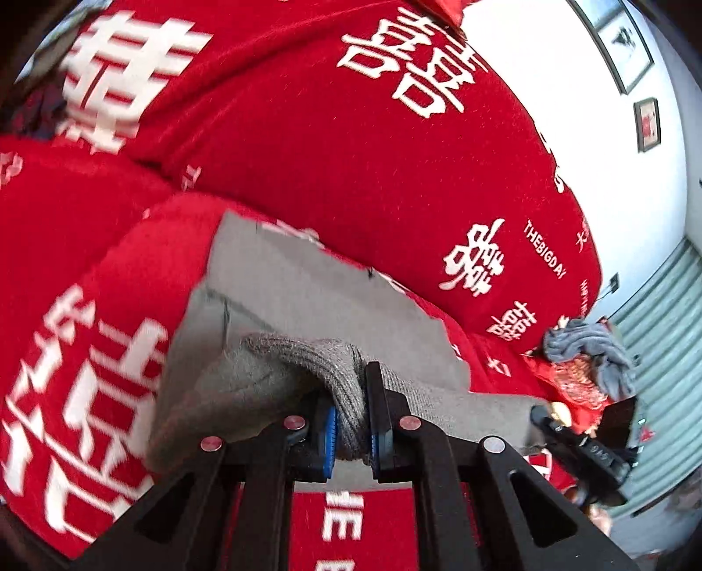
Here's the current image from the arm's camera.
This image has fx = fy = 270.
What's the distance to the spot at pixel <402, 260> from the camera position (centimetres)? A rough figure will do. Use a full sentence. Along the camera's viewing axis, the spot at pixel <402, 260> is 53cm out.
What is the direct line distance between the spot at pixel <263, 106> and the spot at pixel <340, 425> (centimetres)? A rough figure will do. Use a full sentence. The actual distance between the spot at pixel <263, 106> and the spot at pixel <340, 425> is close to 44cm.
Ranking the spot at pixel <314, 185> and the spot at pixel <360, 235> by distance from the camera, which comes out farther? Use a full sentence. Of the pair the spot at pixel <314, 185> and the spot at pixel <360, 235>, the one farther out is the spot at pixel <360, 235>.
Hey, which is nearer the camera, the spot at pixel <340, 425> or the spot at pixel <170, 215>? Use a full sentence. The spot at pixel <340, 425> and the spot at pixel <170, 215> differ in depth, and the closer of them is the spot at pixel <340, 425>.
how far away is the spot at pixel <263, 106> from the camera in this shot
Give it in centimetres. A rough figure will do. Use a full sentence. The spot at pixel <263, 106> has a depth from the camera of 33cm.
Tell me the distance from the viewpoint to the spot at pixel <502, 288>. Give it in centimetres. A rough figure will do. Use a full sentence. Along the camera's viewing axis, the spot at pixel <502, 288> is 65cm out.
